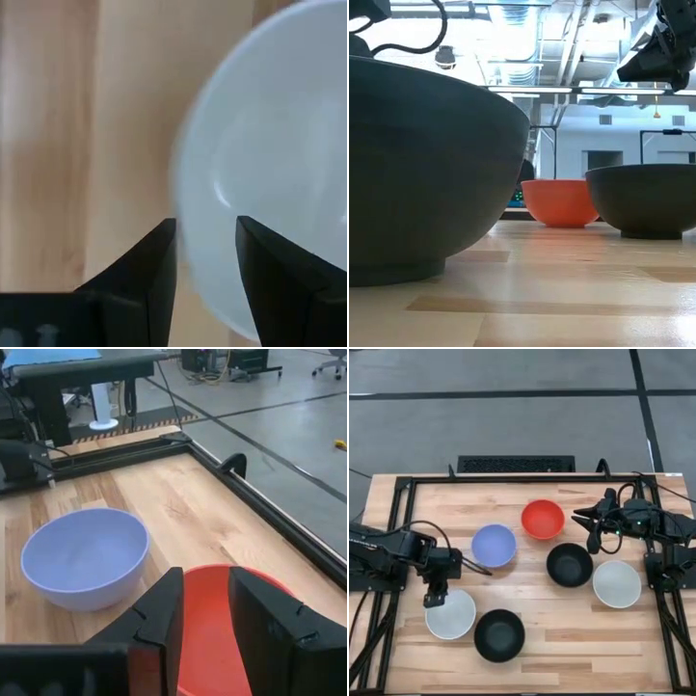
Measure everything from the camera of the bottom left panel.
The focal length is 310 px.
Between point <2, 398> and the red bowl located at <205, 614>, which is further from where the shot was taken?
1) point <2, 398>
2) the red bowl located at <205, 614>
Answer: 1
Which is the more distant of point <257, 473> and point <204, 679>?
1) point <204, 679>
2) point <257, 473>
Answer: 2
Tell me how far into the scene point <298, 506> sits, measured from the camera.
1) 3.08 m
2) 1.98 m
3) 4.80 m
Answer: 2
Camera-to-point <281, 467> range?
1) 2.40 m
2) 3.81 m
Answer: 1
